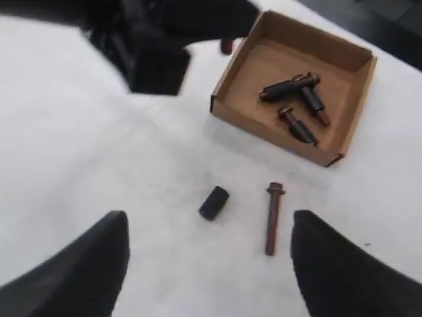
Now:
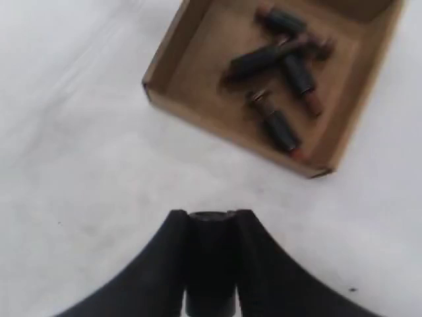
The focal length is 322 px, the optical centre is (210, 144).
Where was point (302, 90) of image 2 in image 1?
[316, 108]
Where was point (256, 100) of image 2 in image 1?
[284, 113]
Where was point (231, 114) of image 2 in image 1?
[267, 123]
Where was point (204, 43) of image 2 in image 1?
[247, 77]
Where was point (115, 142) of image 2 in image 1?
[188, 137]
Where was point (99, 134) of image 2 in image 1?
[177, 132]
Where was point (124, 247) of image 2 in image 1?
[196, 208]
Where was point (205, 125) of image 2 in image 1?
[251, 127]
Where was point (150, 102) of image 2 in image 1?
[211, 113]
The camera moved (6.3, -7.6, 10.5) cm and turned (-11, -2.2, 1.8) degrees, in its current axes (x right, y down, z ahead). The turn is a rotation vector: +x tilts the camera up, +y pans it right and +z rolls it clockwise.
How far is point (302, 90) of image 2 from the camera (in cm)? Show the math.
In image 1: (316, 108)
Lens distortion: small
Corrected for the turn = (316, 108) rotated by (11, 2.2, -1.8) degrees = (333, 38)
Parallax in y = 38 − 90 = -52 px
Pixels from centre = 38 − 144 = -106 px
Depth = (focal length × move down − pixels from centre × move ahead) ÷ parallax = (322 × (-7.6) − (-106) × 10.5) ÷ (-52) = (-2447.2 − (-1113)) ÷ (-52) = -1334.2 ÷ (-52) = 25.7 cm
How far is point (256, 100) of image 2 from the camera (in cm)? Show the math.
In image 1: (284, 113)
Lens distortion: small
Corrected for the turn = (284, 113) rotated by (11, 2.2, -1.8) degrees = (298, 45)
Parallax in y = 45 − 100 = -55 px
Pixels from centre = 45 − 144 = -99 px
Depth = (focal length × move down − pixels from centre × move ahead) ÷ parallax = (322 × (-7.6) − (-99) × 10.5) ÷ (-55) = (-2447.2 − (-1039.5)) ÷ (-55) = -1407.7 ÷ (-55) = 25.6 cm
